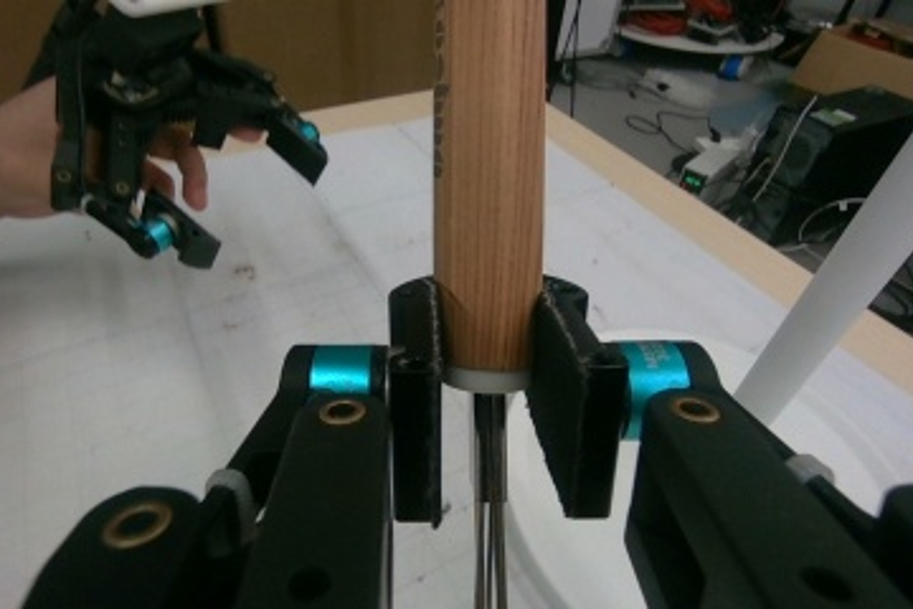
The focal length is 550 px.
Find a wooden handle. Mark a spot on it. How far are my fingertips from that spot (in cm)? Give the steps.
Where the fingertips would meet: pixel (469, 336), depth ≈ 11.2 cm
Wooden handle: pixel (490, 31), depth ≈ 8.7 cm
Ahead = object depth - fingertip depth = 8.7 - 11.2 = -2.5 cm
Right of the fingertips ≈ 0.2 cm
Down from the fingertips ≈ -5.0 cm
Straight-line distance = √(ahead² + right² + down²) = √((-2.5)² + 0.2² + (-5.0)²) = 5.6 cm
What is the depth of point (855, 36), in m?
2.321
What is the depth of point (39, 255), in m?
0.404
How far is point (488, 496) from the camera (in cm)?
9.6
